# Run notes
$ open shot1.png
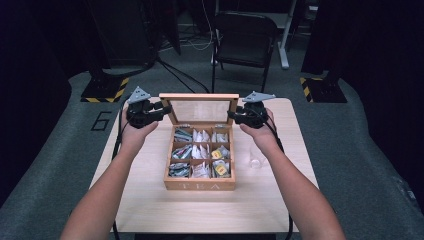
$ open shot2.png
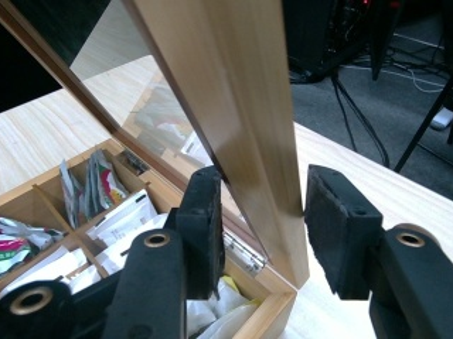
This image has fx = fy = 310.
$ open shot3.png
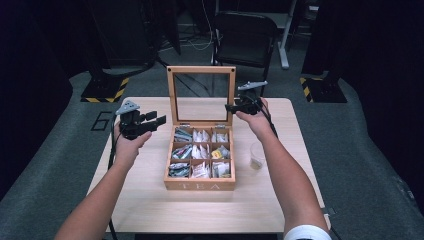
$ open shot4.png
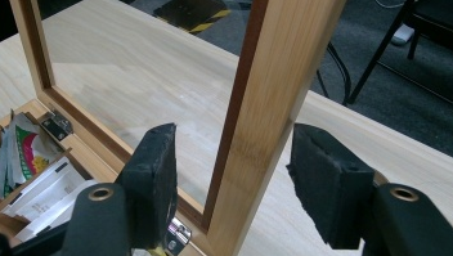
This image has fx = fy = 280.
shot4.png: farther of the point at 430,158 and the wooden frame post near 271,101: the point at 430,158
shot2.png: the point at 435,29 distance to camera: 1.776m
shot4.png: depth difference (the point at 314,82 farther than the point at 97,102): 1.062m
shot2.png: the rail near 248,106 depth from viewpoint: 0.060m
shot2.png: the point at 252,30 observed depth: 0.051m
